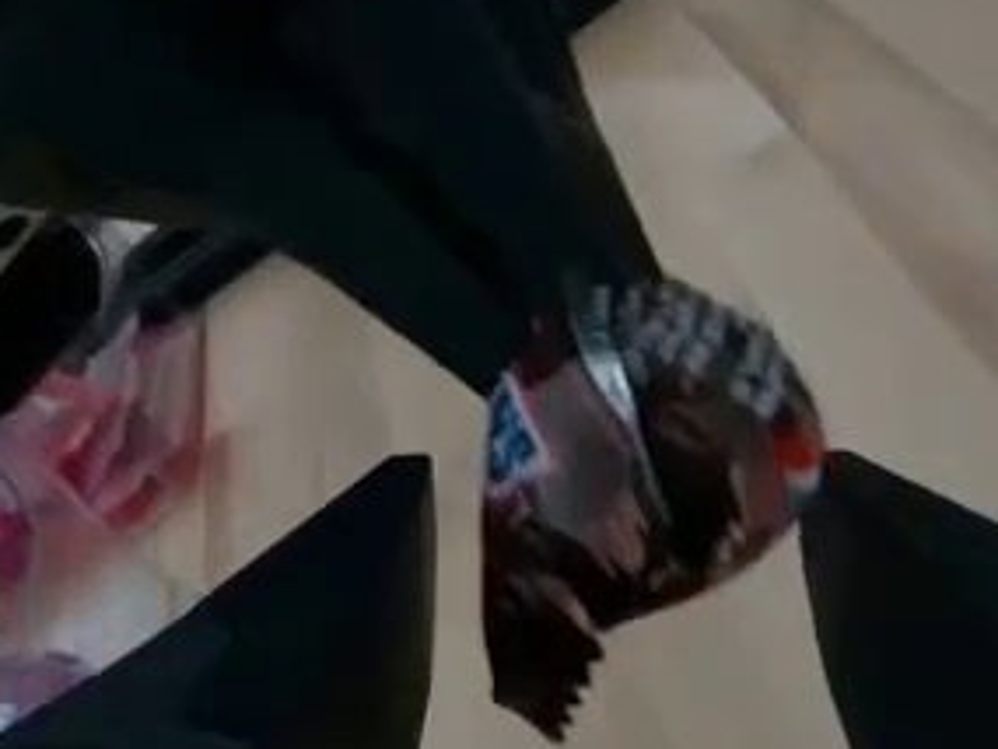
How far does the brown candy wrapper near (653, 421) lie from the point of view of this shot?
Estimated at 8.8 cm.
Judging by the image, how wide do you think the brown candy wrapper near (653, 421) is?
3.2 cm wide.
